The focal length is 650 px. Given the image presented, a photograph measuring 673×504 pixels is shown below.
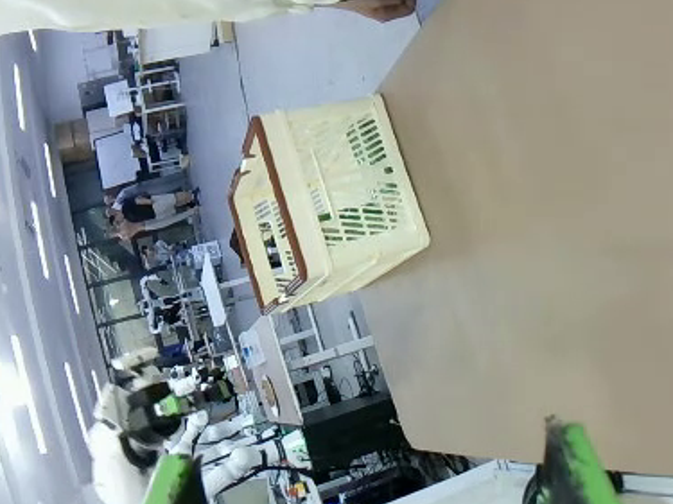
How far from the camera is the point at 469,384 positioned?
0.95m

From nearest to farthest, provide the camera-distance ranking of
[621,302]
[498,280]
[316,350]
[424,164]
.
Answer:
[621,302] < [498,280] < [424,164] < [316,350]

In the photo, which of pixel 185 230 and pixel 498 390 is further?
pixel 185 230

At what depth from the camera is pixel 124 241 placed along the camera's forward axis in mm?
5532

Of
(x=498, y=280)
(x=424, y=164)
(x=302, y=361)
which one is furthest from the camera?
(x=302, y=361)

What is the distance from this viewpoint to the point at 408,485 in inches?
138.33

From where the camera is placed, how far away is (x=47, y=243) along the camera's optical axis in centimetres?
534.5

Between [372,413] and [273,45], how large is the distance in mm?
2459

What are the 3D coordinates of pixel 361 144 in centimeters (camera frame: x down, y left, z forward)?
(-16.0, -3.6, 95.9)

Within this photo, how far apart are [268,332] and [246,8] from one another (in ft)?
8.64

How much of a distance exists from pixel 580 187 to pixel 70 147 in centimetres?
557.1

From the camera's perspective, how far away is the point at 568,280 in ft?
2.20

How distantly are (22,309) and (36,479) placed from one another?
1.38 metres

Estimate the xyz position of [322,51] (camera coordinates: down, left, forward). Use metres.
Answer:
(-1.086, 0.087, 3.408)

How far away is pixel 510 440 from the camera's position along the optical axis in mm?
869

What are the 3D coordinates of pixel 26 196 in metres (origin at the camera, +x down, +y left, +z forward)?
(-0.492, 2.685, 5.185)

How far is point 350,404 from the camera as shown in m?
3.34

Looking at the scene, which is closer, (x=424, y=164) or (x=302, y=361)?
(x=424, y=164)

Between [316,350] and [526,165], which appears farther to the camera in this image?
[316,350]

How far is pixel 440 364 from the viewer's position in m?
1.03

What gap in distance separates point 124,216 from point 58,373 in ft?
4.82

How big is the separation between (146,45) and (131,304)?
2226mm

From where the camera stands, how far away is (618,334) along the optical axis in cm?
61.3
